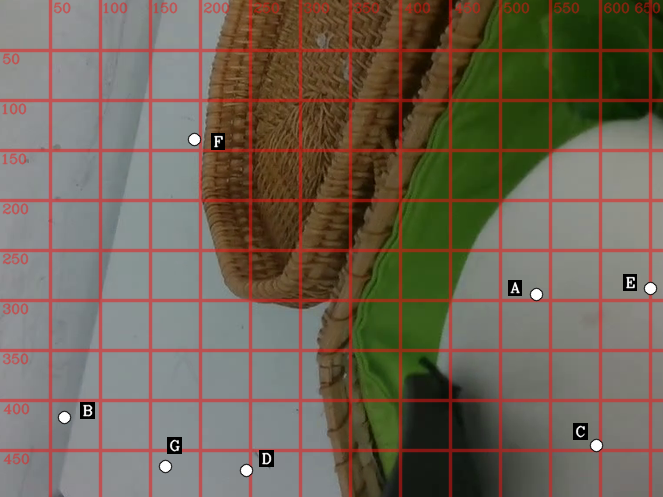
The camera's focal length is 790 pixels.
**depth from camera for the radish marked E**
9.6 cm

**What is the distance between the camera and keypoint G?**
51.3 cm

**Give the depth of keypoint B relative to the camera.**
62.8 cm

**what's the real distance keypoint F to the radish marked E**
39.2 cm

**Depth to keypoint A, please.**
10.4 cm

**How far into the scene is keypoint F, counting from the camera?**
46.3 cm

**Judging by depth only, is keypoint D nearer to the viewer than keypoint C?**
Nope

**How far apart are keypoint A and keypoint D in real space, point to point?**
37.8 cm

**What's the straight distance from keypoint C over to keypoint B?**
59.5 cm

